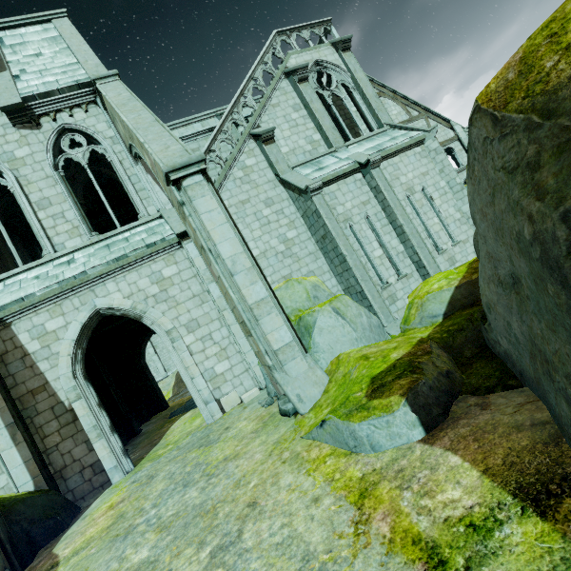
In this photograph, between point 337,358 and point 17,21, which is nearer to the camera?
point 337,358

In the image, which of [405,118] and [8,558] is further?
[405,118]

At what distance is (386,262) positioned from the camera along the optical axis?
1298 centimetres

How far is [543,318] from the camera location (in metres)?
2.43

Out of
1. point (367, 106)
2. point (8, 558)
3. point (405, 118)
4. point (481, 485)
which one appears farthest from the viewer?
point (405, 118)

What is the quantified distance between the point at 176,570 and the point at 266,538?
4.13 ft

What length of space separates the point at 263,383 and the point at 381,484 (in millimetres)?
7114

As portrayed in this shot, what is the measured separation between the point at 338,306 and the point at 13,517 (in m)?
8.52

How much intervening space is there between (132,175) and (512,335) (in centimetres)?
1216

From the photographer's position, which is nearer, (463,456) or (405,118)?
(463,456)

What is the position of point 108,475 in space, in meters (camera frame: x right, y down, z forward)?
(-5.05, 5.43, 8.42)

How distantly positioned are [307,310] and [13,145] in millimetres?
11607

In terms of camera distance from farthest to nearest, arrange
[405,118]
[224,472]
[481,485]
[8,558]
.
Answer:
[405,118] > [8,558] > [224,472] > [481,485]

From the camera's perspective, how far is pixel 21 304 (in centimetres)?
862

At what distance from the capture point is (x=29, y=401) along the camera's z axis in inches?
329

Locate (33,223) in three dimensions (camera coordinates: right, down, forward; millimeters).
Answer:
(-8334, -2051, 9899)

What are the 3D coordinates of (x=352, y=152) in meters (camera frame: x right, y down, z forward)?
(2.99, -5.96, 13.96)

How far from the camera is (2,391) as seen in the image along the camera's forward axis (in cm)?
795

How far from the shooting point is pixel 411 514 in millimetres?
2568

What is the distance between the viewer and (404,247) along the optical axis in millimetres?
13298

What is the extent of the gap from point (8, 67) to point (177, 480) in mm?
15588

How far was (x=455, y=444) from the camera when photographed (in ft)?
10.1

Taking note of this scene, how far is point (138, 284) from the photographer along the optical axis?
9.79 metres
